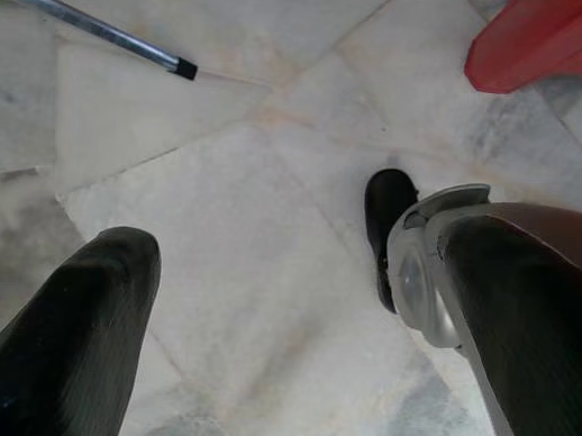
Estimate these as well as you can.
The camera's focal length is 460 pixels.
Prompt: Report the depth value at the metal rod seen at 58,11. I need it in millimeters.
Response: The metal rod seen at 58,11 sits about 481 millimeters away.

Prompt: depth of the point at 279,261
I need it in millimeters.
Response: It's 639 millimeters away.

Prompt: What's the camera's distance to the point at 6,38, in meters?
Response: Estimated at 0.656 meters.

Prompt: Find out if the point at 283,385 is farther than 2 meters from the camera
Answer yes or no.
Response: No

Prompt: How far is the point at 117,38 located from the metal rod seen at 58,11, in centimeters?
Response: 6.7 centimeters

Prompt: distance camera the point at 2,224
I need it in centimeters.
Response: 68.7 centimeters.

